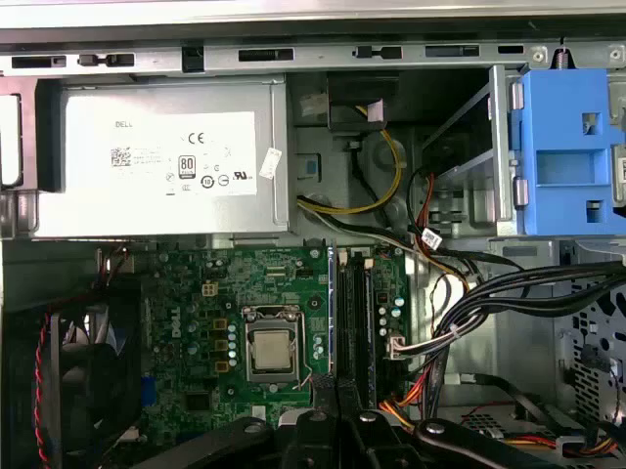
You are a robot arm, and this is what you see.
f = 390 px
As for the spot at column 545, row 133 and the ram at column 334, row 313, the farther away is the ram at column 334, row 313.
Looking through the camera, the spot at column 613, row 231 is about eighteen centimetres away.
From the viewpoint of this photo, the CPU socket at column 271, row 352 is thirty-three centimetres away.
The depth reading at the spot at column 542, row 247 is thirty-two centimetres.
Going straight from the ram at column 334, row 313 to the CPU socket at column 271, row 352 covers six centimetres.
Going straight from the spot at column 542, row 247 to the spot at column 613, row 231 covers fifteen centimetres.
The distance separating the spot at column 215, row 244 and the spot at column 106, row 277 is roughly nine centimetres.
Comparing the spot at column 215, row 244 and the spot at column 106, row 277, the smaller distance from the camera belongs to the spot at column 106, row 277.
